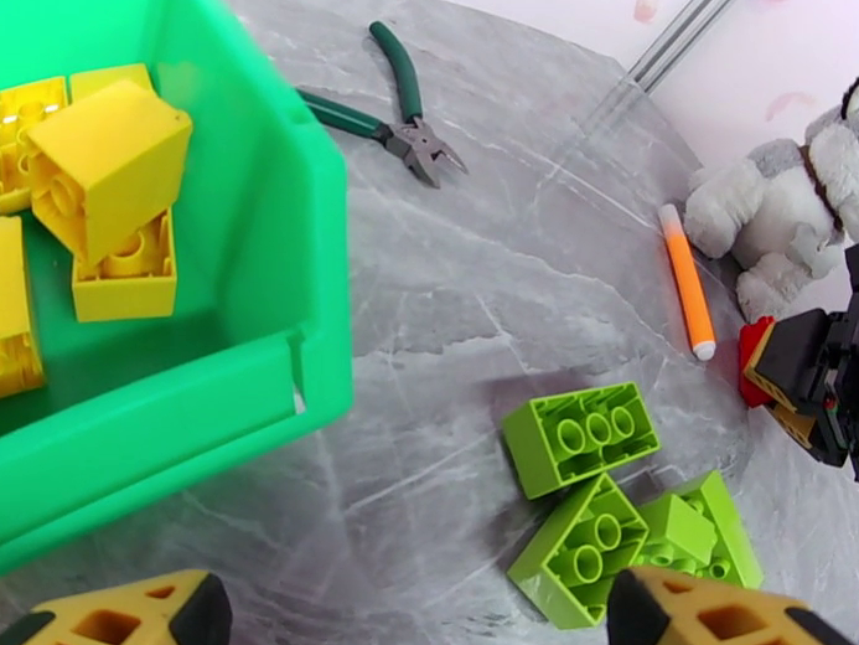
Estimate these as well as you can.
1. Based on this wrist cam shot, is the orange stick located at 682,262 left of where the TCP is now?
no
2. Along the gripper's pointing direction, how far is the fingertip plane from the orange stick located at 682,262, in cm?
around 24.8 cm
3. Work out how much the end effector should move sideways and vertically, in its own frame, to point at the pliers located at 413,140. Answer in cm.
0.6 cm to the left and 6.2 cm up
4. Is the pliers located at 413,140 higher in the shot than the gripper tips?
yes
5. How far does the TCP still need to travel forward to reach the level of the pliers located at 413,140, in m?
around 0.200 m
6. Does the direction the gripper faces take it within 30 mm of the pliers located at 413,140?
no
